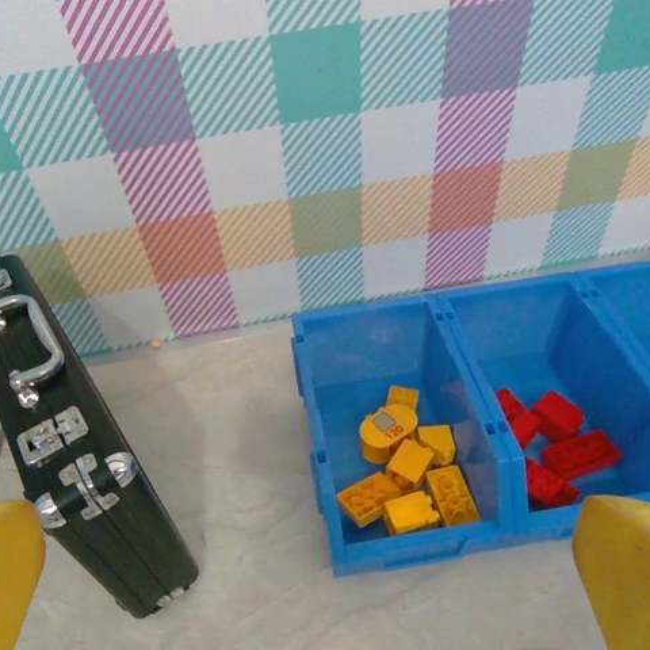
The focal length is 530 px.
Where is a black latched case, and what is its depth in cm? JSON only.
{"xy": [88, 488], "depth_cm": 31.8}
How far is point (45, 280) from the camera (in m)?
0.63
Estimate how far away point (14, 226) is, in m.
0.57
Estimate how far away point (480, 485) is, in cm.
46.5
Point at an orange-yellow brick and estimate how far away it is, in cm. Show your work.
Location: (362, 500)
Edges: (347, 513), (393, 482)
Size in the image = sqrt((393 - 347)^2 + (513 - 482)^2) = 55 px
Actual size: about 5.3 cm
Depth = focal length * actual size / size in the image = 530 * 5.3 / 55 = 51.1 cm
